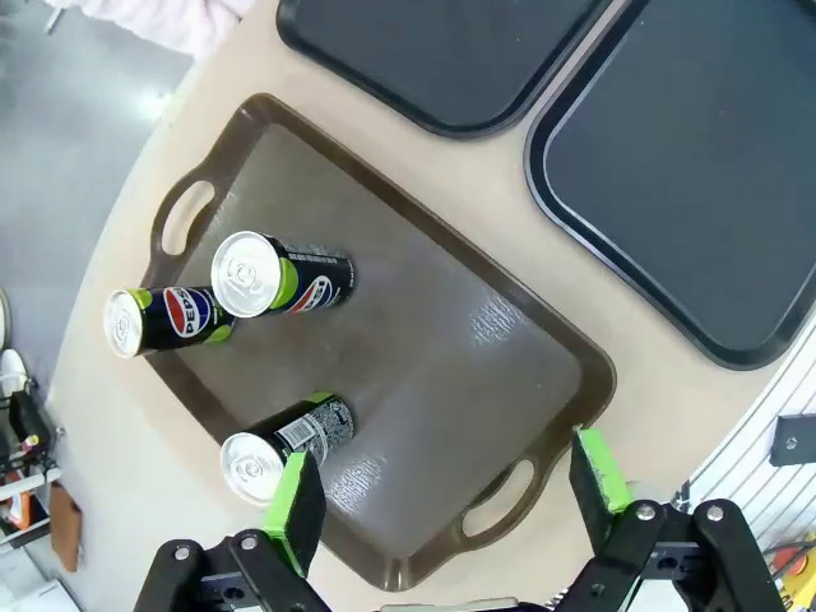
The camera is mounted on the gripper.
Along the image's vertical axis, the drink can at (315, 426) is displaced from the soda can at (264, 274) in this direction: down.
The way the soda can at (264, 274) must go, vertically in the frame, to land at the brown tray at (466, 379) is down.
The brown tray at (466, 379), compared to the drink can at (315, 426), appears on the right side in the image.
To place the brown tray at (466, 379) at the soda can at (264, 274), the robot would have to move it horizontally to the left in the image.
